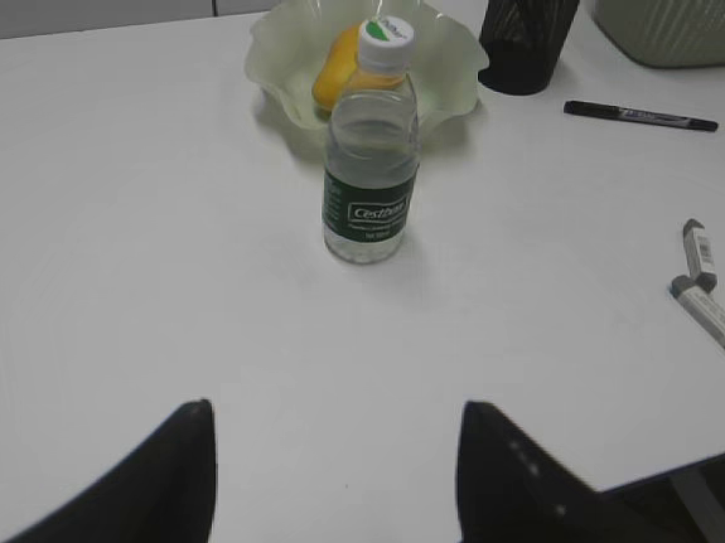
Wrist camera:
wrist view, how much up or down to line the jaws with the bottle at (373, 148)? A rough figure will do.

Approximately 16 millimetres up.

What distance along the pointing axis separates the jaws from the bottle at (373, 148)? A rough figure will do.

It's 280 millimetres.

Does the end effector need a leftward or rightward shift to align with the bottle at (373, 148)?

Going by the photo, right.

